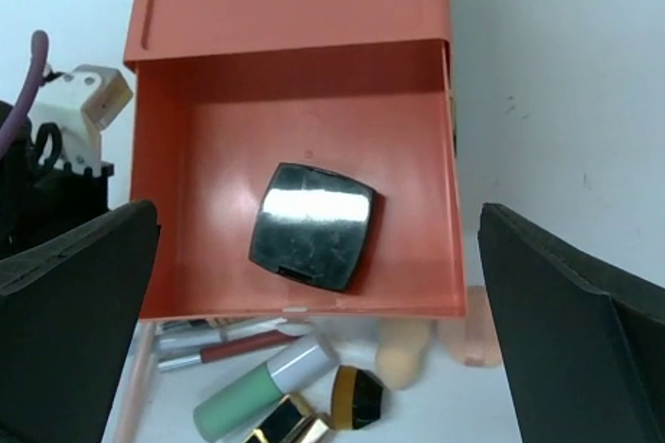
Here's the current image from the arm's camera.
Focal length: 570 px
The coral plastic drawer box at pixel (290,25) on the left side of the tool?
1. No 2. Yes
2

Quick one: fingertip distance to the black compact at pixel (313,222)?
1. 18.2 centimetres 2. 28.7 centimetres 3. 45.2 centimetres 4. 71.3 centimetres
1

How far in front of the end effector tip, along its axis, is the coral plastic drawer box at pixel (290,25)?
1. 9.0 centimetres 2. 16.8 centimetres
2

